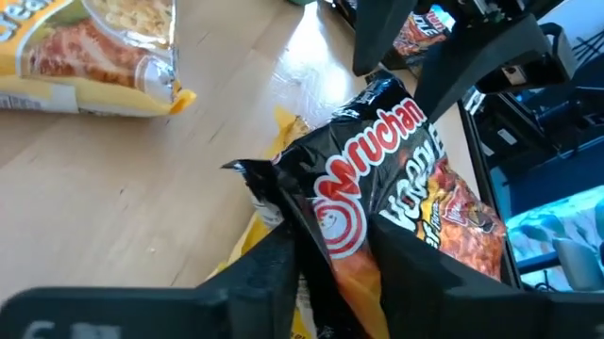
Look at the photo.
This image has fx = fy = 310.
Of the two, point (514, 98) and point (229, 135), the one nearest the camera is point (229, 135).
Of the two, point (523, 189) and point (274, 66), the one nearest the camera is point (274, 66).
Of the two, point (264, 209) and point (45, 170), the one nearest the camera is point (264, 209).
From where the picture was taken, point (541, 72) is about 18.9 centimetres away.
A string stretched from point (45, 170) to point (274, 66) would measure 16.5 centimetres.
